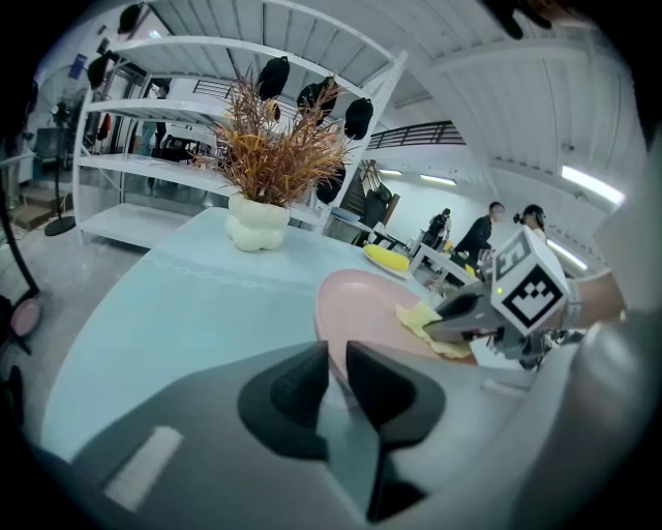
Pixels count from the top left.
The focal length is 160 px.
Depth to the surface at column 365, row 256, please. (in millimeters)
Around 497mm.
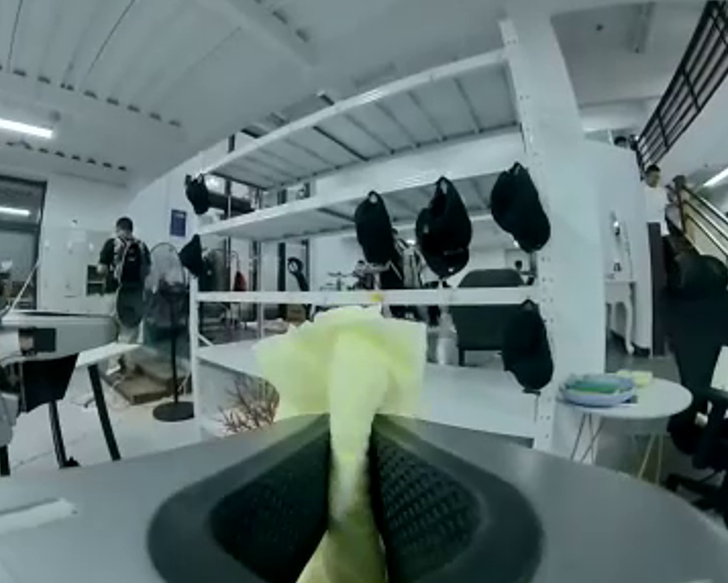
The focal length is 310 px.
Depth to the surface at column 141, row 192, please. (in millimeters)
Around 4081mm.
